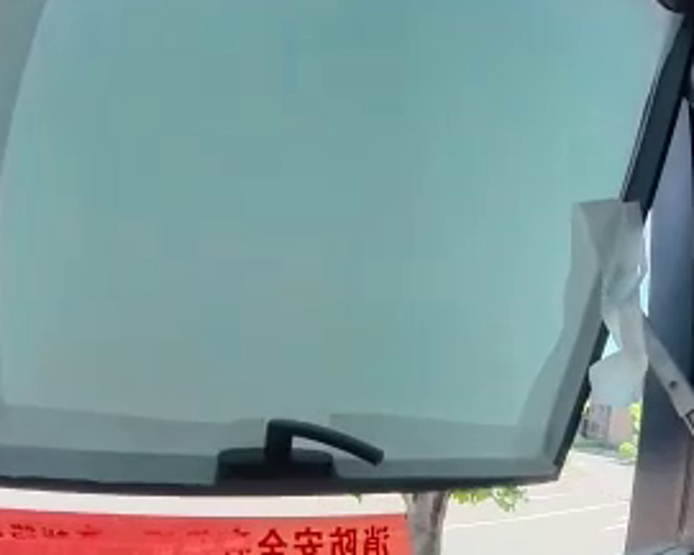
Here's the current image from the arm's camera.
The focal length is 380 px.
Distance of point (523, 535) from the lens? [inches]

About 107.1 in.

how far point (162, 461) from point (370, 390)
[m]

About 0.233 m.

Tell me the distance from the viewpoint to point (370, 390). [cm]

About 43.6 cm.

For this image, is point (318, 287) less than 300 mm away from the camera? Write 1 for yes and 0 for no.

0

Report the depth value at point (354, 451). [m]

About 0.365 m.

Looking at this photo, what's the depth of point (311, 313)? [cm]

About 42.2 cm.

